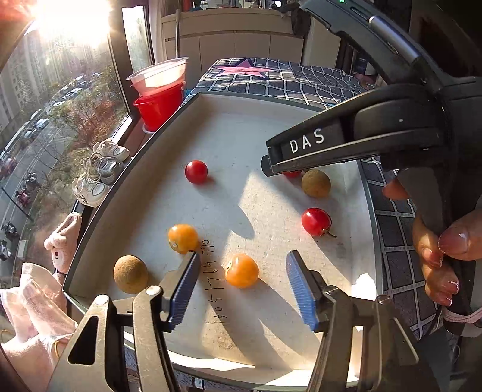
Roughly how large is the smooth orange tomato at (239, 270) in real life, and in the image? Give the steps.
True span ≈ 2.1 cm
Edge pixels: (228, 263), (257, 281)
Span in the image = √((257 − 228)² + (281 − 263)²) = 34 px
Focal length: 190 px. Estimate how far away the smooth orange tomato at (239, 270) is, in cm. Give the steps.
Distance from the camera = focal length × true span ÷ span in the image = 190 × 2.1 ÷ 34 = 11.7 cm
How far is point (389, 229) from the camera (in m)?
0.151
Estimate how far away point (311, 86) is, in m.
0.347
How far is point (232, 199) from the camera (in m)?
0.160
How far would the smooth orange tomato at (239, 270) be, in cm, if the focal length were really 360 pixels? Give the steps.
Distance from the camera = focal length × true span ÷ span in the image = 360 × 2.1 ÷ 34 = 22.2 cm
